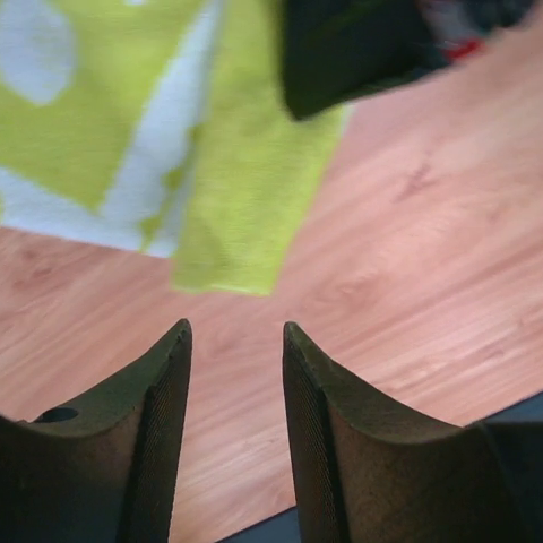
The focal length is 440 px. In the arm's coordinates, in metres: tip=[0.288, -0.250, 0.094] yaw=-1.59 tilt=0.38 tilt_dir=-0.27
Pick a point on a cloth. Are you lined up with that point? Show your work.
Cloth: pixel (127, 125)
Going straight down, the gripper lands at: (225, 262)
Error right in the image ≈ -0.038 m
Error up in the image ≈ 0.057 m
Image right, in the arm's axes = (cos(yaw), sin(yaw)) = (cos(-1.59), sin(-1.59)) = (-0.019, -1.000)
Image up, in the arm's axes = (-sin(yaw), cos(yaw)) = (1.000, -0.019)
Move = error right · image right + error up · image up = -0.038 · (-0.019, -1.000) + 0.057 · (1.000, -0.019) = (0.058, 0.037) m
Goal = tip + move = (0.288, -0.250) + (0.058, 0.037) = (0.346, -0.213) m
Distance to move = √(0.058² + 0.037²) = 0.069 m
Lined up (within 0.02 m)? 0.069 ≥ 0.02, so no
